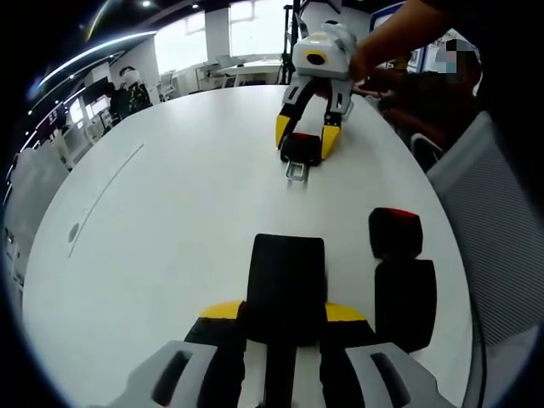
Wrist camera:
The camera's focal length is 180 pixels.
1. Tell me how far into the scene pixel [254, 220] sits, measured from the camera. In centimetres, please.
16.9 centimetres
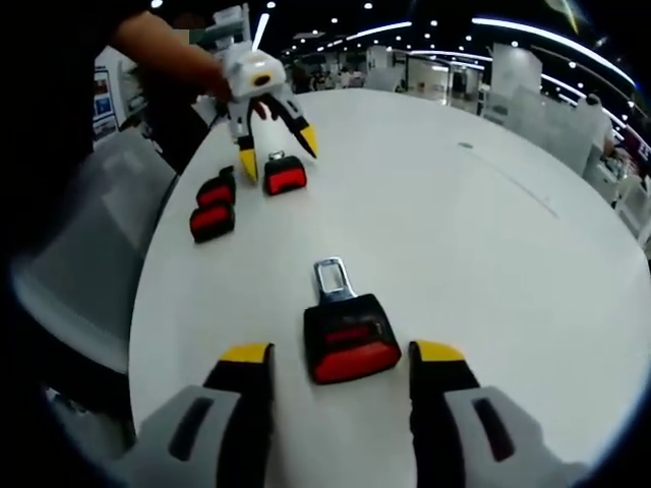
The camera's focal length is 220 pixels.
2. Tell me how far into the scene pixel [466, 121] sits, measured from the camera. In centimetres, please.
55.2 centimetres
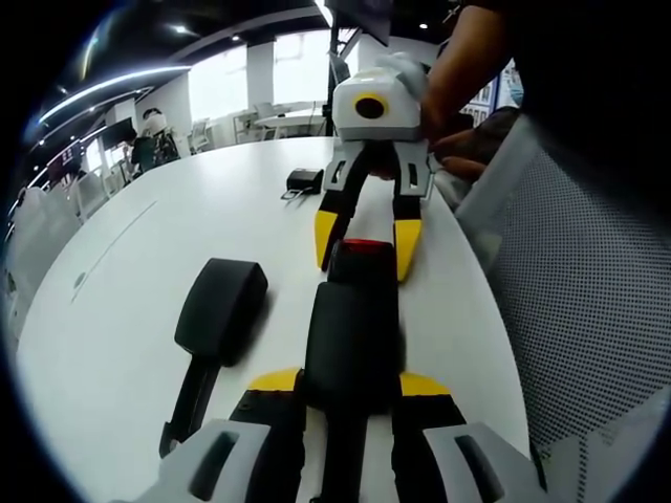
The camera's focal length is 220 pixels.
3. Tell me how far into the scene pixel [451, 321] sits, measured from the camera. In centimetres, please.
15.1 centimetres
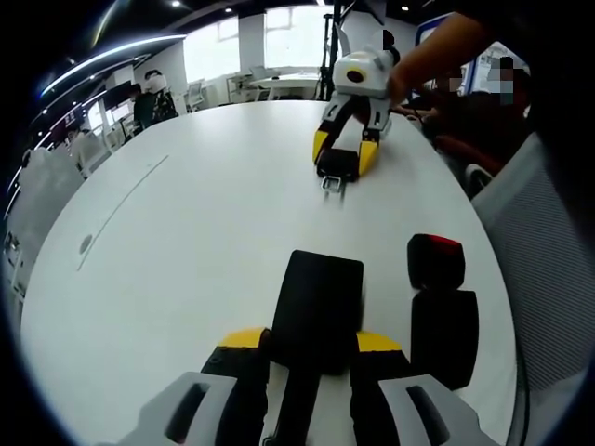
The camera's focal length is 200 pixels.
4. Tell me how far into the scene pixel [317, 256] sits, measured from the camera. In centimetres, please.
12.7 centimetres
